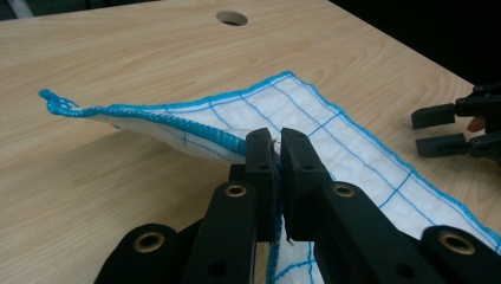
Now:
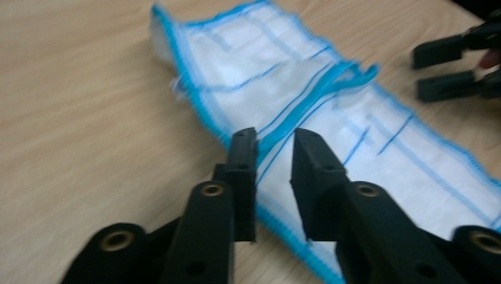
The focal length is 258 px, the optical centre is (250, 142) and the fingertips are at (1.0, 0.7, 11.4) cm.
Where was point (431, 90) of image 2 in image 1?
[428, 148]
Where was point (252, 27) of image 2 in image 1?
[279, 97]
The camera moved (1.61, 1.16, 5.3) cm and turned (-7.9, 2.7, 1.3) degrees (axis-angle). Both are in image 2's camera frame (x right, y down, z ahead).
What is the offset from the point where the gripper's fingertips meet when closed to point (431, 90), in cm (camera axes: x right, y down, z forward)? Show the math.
Match in image 1: (428, 148)
Lens distortion: small
Corrected for the turn = (428, 148) rotated by (7.9, -2.7, -1.3) degrees = (411, 109)
Parallax in x = 411 − 431 = -20 px
Pixels from centre = 411 − 250 = 161 px
Depth = (focal length × move right − pixels from centre × move ahead) ÷ parallax = (258 × 1.61 − 161 × 5.3) ÷ (-20) = (415.38 − 853.3) ÷ (-20) = -437.92 ÷ (-20) = 21.9 cm
Right of the camera ≈ 15.6 cm
Down from the camera ≈ -4.5 cm
Offset = (right, down, depth) − fingertips = (15.6, -4.5, 21.9) − (1.0, 0.7, 11.4) = (14.6, -5.2, 10.5) cm
If I closed now, would that point be between the fingertips? no
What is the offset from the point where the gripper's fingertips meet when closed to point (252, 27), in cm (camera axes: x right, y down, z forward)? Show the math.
Match in image 1: (279, 97)
Lens distortion: small
Corrected for the turn = (279, 97) rotated by (7.9, -2.7, -1.3) degrees = (266, 59)
Parallax in y = 59 − 27 = 32 px
Pixels from centre = 59 − 142 = -83 px
Depth = (focal length × move down − pixels from centre × move ahead) ÷ parallax = (258 × 1.16 − (-83) × 5.3) ÷ 32 = (299.28 − (-439.9)) ÷ 32 = 739.18 ÷ 32 = 23.1 cm
Right of the camera = (x − centre x) × depth ÷ focal length = (252 − 250) × 23.1 ÷ 258 = 0.2 cm
Down from the camera = (y − centre y) × depth ÷ focal length = (27 − 142) × 23.1 ÷ 258 = -10.3 cm
Offset = (right, down, depth) − fingertips = (0.2, -10.3, 23.1) − (1.0, 0.7, 11.4) = (-0.8, -11.0, 11.7) cm
If I closed now, would that point be between the fingertips? no
